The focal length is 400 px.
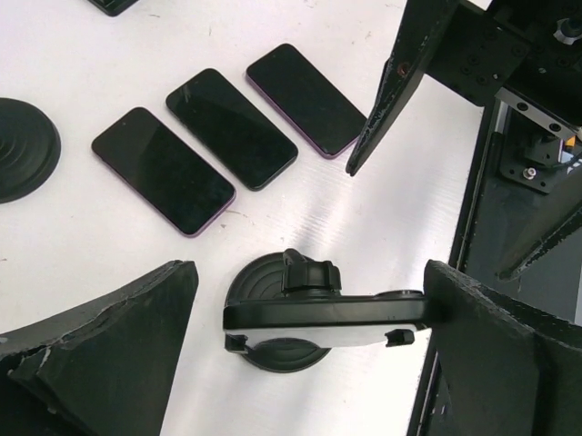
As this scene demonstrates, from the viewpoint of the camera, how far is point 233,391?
1.169 ft

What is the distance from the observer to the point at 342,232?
411mm

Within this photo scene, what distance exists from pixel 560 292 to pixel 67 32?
62.2 cm

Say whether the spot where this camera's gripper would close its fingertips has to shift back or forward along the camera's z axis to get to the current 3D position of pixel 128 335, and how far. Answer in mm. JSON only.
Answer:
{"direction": "back", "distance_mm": 51}

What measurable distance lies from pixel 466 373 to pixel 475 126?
431 millimetres

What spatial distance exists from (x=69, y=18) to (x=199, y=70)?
0.163 meters

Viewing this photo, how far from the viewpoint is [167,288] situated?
12.4cm

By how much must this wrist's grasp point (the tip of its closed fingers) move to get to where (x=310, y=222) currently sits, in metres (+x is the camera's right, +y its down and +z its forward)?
(0.014, -0.016, 0.262)

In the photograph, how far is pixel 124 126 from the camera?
16.55 inches

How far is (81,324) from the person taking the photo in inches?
3.41

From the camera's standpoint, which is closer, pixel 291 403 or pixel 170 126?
pixel 291 403

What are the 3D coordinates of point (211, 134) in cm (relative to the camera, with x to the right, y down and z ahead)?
(-8.4, -8.9, 42.7)

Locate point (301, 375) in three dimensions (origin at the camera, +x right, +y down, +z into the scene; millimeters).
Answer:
(10, 147, 365)

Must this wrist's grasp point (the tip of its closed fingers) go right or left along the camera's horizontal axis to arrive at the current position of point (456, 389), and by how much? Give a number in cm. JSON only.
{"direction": "right", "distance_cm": 4.2}

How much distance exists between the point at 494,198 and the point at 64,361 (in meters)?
0.459

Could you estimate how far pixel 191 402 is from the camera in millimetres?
351

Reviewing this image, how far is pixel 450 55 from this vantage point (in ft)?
0.648

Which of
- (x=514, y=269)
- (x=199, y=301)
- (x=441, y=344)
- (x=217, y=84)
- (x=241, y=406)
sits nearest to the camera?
(x=441, y=344)

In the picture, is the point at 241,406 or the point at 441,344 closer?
the point at 441,344

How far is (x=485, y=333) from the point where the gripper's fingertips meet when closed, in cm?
7.0

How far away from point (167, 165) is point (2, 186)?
0.502ft

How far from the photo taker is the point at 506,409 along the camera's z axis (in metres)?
0.082

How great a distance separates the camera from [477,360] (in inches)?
3.78

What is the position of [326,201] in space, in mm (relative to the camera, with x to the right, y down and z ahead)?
(38, -18, 420)

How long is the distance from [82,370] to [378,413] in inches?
13.44

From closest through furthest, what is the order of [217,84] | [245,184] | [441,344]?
[441,344], [245,184], [217,84]

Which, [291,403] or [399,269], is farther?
[399,269]
